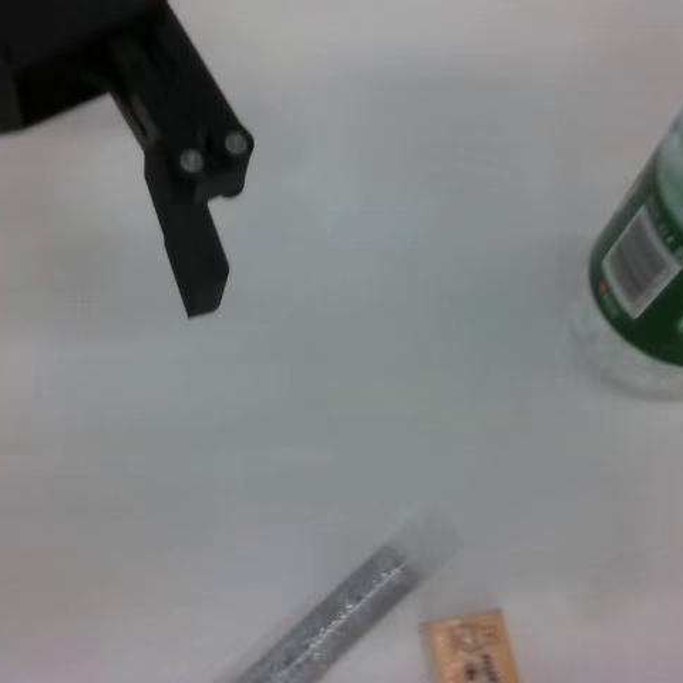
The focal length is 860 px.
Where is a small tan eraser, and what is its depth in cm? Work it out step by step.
Pixel: (471, 650)
Endpoints: (430, 660), (509, 644)
Size in pixels = sqrt((509 - 430)^2 + (660 - 644)^2) = 81 px
Actual size ≈ 2.3 cm
Depth = focal length * actual size / size in pixels = 860 * 2.3 / 81 = 24.4 cm
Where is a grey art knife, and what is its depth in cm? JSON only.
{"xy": [347, 612], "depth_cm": 23.9}
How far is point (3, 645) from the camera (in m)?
0.234
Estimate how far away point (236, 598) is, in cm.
24.3
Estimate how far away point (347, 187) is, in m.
0.308
